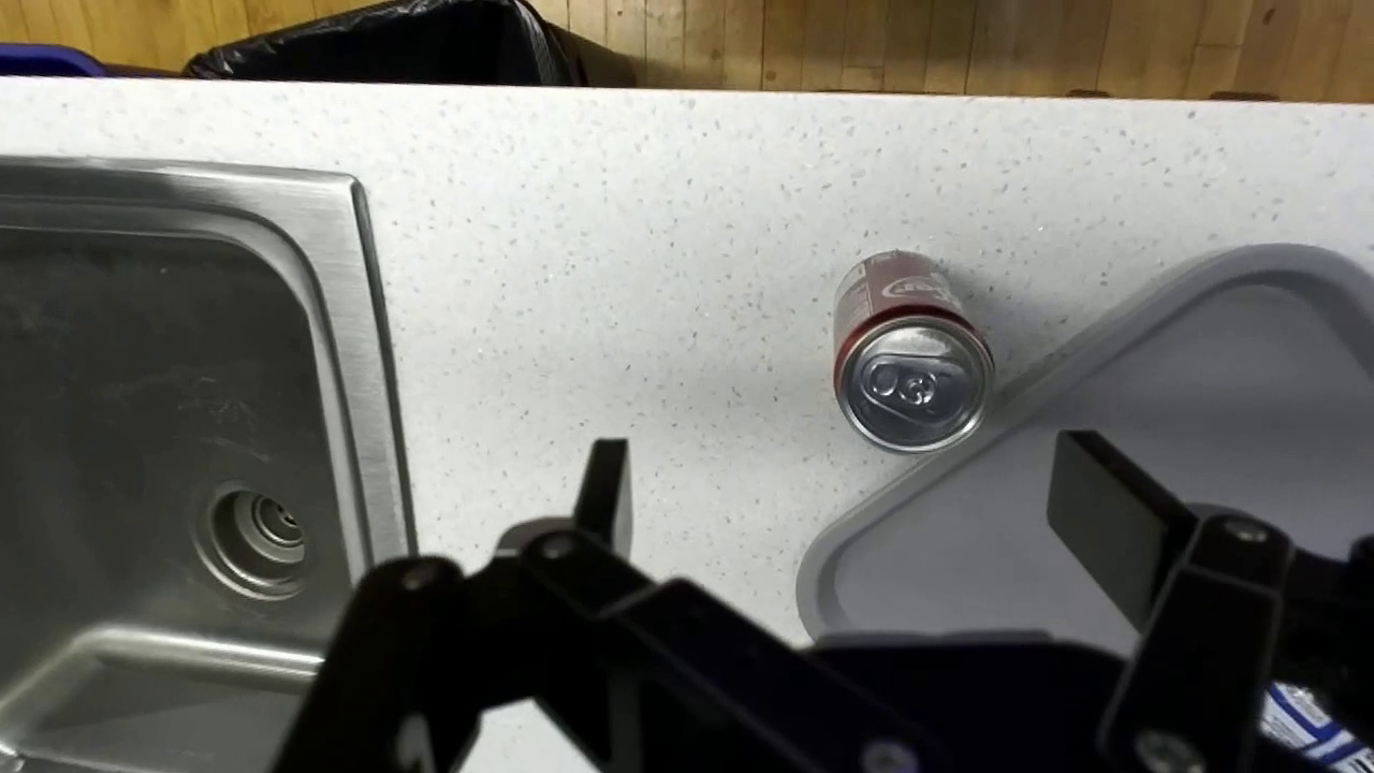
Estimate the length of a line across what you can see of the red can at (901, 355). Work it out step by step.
True size ≈ 5.1 cm
Edge pixels: (836, 395), (966, 317)
Size in pixels = sqrt((966 - 836)^2 + (395 - 317)^2) = 152 px
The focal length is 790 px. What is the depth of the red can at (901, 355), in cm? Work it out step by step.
Depth = focal length * true size / size in pixels = 790 * 5.1 / 152 = 26.5 cm
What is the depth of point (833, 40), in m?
1.18
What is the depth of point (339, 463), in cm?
45.9
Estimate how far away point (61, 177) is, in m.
0.40
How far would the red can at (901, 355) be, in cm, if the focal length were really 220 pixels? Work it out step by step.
Depth = focal length * true size / size in pixels = 220 * 5.1 / 152 = 7.4 cm
